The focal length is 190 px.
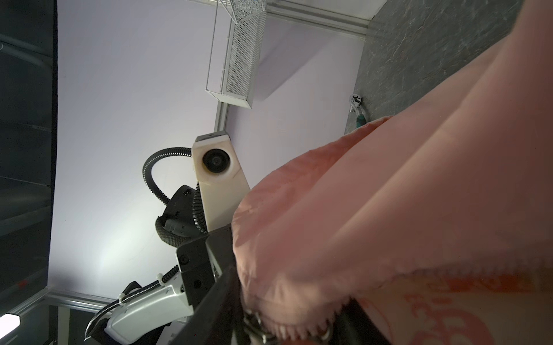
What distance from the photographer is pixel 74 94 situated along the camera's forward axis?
1.997ft

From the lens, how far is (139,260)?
2.219 feet

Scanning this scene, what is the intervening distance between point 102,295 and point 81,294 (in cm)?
7.6

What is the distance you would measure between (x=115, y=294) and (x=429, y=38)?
3.575ft

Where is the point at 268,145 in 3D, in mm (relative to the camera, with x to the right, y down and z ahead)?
(-32, -63, 626)

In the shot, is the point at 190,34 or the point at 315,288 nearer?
the point at 315,288

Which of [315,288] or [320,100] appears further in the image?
[320,100]

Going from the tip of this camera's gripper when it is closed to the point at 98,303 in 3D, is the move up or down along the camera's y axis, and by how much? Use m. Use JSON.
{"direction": "down", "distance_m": 0.390}

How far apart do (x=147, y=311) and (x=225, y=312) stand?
32.5 cm

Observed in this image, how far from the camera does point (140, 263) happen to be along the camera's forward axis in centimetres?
67.8

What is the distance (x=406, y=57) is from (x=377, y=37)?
17.8 cm

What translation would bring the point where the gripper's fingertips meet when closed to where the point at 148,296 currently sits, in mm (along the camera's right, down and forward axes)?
(-201, 139, 205)

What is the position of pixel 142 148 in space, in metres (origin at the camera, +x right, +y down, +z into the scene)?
(-0.442, -0.054, 0.626)

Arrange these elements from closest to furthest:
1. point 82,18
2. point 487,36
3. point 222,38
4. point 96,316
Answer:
1. point 487,36
2. point 96,316
3. point 222,38
4. point 82,18

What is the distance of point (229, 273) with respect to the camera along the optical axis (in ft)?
0.281

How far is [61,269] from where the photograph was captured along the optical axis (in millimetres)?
687

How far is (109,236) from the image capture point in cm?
66.7

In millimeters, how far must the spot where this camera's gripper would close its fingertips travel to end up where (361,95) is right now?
499

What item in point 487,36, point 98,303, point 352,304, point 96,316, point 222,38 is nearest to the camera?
point 352,304

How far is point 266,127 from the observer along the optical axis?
2.037 feet

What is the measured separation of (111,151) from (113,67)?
244 millimetres

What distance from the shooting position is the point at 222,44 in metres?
0.451

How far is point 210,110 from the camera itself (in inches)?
23.85

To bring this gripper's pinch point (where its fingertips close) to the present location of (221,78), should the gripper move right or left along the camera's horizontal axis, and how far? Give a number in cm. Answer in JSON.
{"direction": "left", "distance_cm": 13.5}

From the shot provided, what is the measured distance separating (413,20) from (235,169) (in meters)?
0.384

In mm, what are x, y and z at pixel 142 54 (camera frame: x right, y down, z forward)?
(-417, -321, 589)

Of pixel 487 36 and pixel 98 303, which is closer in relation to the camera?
pixel 487 36
